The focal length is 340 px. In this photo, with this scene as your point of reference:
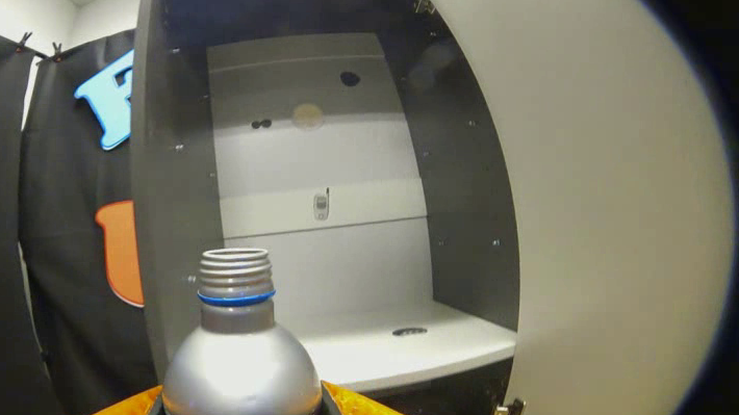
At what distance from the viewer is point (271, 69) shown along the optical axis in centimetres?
56.4

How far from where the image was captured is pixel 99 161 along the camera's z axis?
616mm

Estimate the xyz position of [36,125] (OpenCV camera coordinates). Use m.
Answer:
(-0.887, -0.317, 0.561)

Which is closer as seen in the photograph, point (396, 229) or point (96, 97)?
point (396, 229)

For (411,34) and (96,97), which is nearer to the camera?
(411,34)

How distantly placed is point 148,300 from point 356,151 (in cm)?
43.2

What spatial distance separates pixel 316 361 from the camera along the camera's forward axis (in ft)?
0.959

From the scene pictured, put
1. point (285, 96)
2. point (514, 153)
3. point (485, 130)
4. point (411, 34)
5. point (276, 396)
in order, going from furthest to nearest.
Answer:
1. point (285, 96)
2. point (411, 34)
3. point (485, 130)
4. point (514, 153)
5. point (276, 396)

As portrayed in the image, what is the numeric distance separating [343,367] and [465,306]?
23.0 cm

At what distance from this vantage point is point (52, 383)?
445 mm

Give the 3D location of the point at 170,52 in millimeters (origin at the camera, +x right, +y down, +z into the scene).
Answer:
(-214, -224, 309)

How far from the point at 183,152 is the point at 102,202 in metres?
0.500

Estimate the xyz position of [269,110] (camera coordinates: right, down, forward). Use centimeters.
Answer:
(-16.4, -19.6, 54.5)

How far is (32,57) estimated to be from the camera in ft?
1.743

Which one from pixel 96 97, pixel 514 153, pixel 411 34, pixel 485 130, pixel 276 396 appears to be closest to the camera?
pixel 276 396

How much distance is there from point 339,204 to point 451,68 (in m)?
0.294

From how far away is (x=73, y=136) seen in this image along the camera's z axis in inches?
23.81

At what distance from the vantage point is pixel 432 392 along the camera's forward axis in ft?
1.647

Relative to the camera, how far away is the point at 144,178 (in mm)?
216

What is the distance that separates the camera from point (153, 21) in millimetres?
254

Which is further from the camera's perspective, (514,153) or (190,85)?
(190,85)

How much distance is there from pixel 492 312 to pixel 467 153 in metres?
0.218

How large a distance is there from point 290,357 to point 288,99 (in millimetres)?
552
